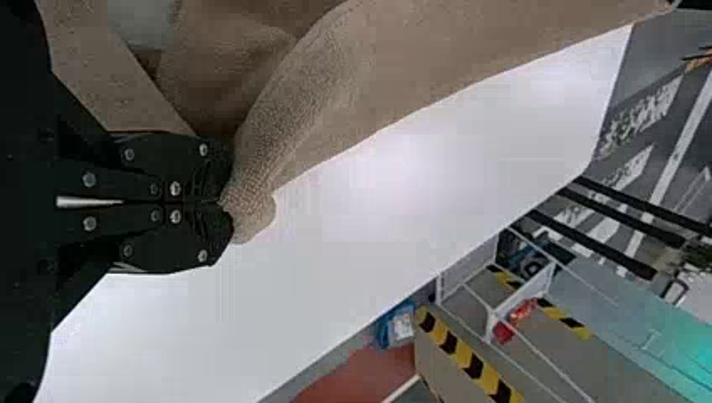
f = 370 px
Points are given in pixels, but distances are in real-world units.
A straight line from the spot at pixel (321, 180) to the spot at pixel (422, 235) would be 231 mm long.
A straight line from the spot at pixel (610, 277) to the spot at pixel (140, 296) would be 2831 mm long.
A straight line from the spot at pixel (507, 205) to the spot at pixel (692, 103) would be 4807 mm long.
